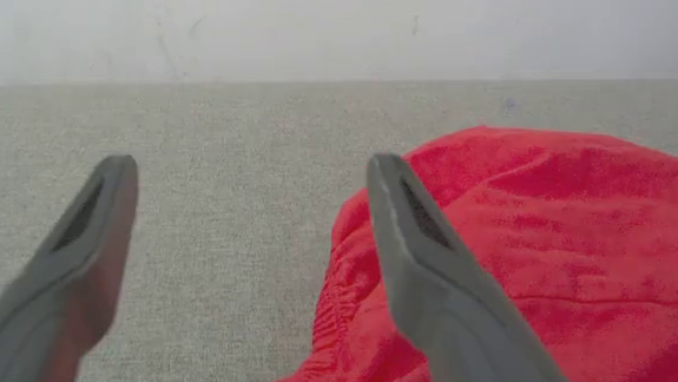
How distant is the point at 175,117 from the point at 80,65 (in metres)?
0.27

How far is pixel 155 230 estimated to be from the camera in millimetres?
295

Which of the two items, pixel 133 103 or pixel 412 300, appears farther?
pixel 133 103

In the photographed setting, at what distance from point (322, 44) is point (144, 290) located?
1.344 ft

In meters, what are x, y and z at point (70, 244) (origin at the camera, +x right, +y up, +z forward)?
(-0.039, -0.008, 0.080)

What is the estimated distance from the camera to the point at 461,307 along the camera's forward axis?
3.16 inches

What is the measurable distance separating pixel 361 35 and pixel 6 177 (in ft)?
1.30

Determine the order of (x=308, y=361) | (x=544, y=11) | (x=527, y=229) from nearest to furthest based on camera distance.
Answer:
1. (x=308, y=361)
2. (x=527, y=229)
3. (x=544, y=11)

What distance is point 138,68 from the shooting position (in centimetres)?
60.1

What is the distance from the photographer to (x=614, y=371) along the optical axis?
21.8 cm

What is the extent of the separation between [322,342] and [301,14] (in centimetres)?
42.6

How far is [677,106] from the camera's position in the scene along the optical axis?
17.71 inches

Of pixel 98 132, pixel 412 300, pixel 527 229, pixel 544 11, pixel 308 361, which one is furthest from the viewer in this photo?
pixel 544 11

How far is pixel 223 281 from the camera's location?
0.889 feet

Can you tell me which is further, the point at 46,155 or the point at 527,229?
the point at 46,155

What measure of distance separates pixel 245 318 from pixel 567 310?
13.0cm

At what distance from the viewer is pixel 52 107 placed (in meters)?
0.41

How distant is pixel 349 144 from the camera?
0.38 meters

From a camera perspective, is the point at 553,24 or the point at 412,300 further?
the point at 553,24

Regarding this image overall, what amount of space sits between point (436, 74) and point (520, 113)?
0.24 metres

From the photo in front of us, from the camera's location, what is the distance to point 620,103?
453 mm

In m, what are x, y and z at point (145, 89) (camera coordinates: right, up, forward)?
(-0.153, 0.080, 0.438)

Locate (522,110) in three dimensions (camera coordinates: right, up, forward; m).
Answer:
(0.133, 0.060, 0.433)
